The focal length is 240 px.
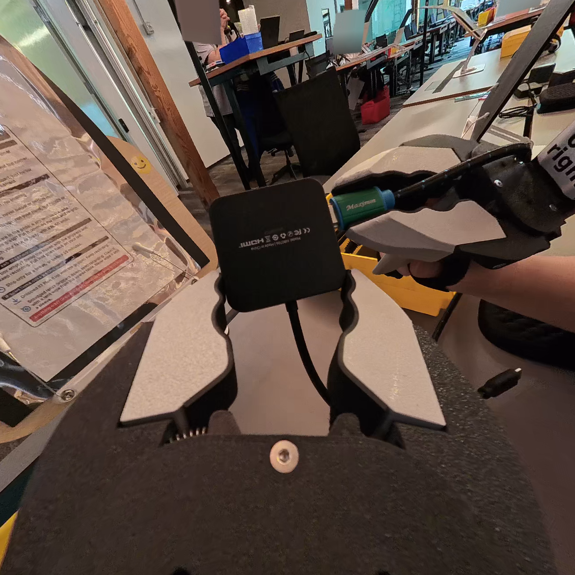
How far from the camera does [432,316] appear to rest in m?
0.37

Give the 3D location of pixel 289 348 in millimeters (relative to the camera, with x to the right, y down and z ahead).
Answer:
(3, 102, 403)

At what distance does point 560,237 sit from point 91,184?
0.72 metres

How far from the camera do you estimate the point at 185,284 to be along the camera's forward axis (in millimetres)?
364

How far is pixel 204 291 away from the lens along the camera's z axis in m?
0.10

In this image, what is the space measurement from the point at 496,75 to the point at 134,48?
275.4cm

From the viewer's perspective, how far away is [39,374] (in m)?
0.26

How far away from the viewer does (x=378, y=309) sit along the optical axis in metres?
0.10

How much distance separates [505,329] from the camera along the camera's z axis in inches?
12.26

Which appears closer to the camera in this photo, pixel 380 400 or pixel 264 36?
pixel 380 400

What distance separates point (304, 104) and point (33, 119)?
1299 mm

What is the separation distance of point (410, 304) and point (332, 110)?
4.554ft

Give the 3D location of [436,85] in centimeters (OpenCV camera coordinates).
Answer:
(100.6, -136.9, 163.3)

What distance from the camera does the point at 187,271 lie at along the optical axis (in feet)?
1.22

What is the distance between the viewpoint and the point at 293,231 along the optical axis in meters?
0.12

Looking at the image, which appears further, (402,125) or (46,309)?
(402,125)

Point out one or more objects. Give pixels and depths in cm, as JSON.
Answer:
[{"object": "loose black plug", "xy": [499, 383], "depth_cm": 27.6}, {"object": "table", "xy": [534, 413], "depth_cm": 25.7}, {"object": "switch", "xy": [277, 242], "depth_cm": 12.0}, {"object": "wooden post", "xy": [156, 102], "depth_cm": 234.6}]
